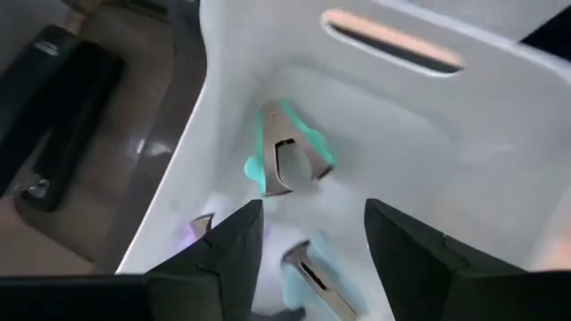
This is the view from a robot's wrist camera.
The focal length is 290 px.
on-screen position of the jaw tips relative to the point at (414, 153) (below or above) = below
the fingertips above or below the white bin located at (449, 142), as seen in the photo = below
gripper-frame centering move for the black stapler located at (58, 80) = left: 148 mm / up: 41 mm
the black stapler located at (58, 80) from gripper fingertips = 172 mm
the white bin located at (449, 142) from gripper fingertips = 94 mm
